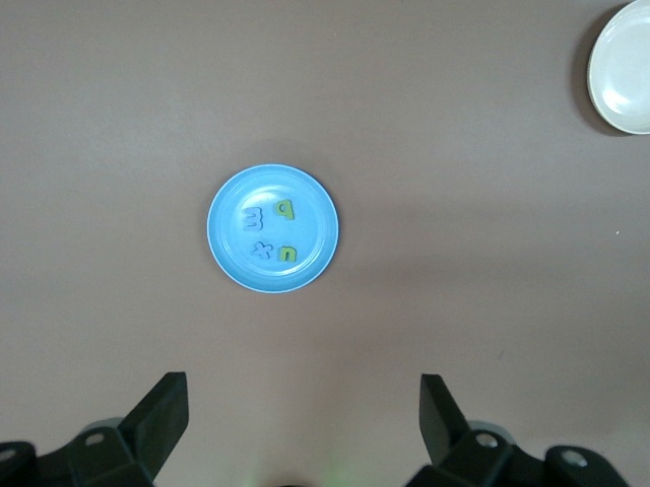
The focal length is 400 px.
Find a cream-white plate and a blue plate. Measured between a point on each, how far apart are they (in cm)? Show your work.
Cream-white plate: pixel (620, 61), depth ≈ 61.0 cm
Blue plate: pixel (271, 217), depth ≈ 61.9 cm
Gap in the image plane ≈ 59.7 cm
Depth gap = 61.9 - 61.0 = 0.9 cm
Total distance = √(gap in the image plane² + depth gap²) = √(59.7² + 0.9²) = 59.7 cm
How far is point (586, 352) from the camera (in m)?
0.71
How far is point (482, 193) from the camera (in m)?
0.64
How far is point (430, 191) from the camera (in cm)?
63.6
